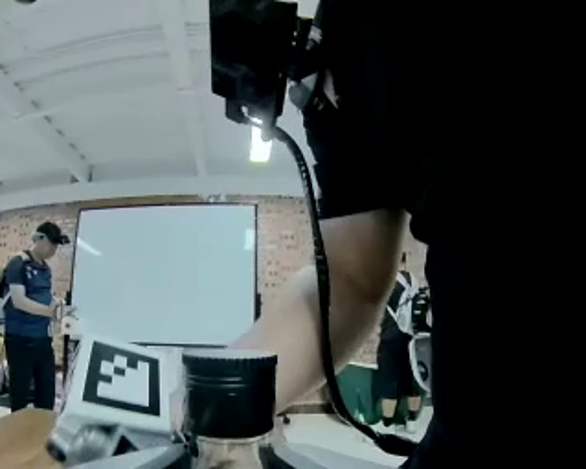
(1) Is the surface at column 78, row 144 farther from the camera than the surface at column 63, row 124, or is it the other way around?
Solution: The surface at column 78, row 144
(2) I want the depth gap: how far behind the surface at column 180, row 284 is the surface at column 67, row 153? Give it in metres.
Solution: 0.93m
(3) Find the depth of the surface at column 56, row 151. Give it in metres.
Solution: 2.37m
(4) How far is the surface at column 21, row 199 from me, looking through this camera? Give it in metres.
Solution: 2.71m
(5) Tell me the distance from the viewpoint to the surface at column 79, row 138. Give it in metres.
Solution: 2.56m
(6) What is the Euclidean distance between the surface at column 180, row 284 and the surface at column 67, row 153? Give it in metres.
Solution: 2.38m
